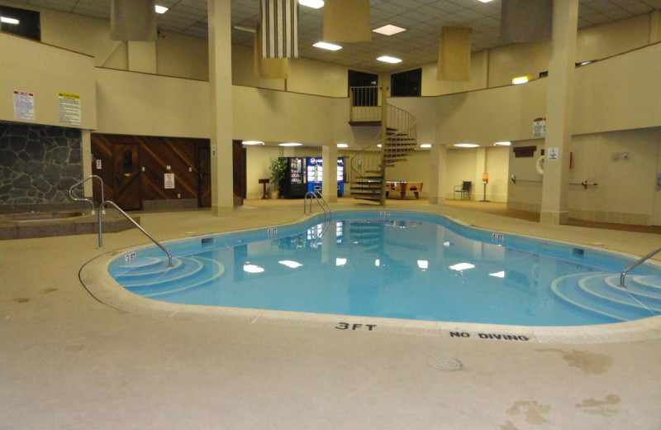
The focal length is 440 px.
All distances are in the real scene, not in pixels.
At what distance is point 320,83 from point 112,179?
29.6ft

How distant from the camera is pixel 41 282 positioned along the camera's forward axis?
4.29 metres

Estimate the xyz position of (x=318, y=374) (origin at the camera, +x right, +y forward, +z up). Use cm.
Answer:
(-6, 235, -85)

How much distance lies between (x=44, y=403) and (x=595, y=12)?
14.4 meters

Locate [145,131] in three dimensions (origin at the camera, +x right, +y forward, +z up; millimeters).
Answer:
(-4797, 11461, 2157)

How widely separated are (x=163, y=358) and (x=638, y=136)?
1069 centimetres

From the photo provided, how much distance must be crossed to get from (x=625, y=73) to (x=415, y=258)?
250 inches

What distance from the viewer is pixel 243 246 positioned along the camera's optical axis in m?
7.80

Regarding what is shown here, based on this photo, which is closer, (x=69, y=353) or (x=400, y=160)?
(x=69, y=353)

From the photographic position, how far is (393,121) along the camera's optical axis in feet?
50.3

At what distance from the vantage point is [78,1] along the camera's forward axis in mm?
11328

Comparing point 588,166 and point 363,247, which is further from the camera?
point 588,166

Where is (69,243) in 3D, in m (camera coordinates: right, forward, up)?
(-3.84, 6.51, -0.42)

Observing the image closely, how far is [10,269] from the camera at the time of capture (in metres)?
4.84

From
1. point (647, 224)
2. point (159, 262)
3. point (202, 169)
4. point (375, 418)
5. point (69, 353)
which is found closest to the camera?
point (375, 418)

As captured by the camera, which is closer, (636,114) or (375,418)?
(375,418)

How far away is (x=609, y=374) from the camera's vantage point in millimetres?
2375

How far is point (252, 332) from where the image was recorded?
300cm

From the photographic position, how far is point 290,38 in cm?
940

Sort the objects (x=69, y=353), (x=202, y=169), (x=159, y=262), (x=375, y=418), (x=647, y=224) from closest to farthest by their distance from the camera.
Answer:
(x=375, y=418)
(x=69, y=353)
(x=159, y=262)
(x=647, y=224)
(x=202, y=169)

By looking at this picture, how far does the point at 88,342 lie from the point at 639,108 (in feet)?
33.8

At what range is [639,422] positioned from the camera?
189cm

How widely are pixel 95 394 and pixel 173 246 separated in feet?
16.7
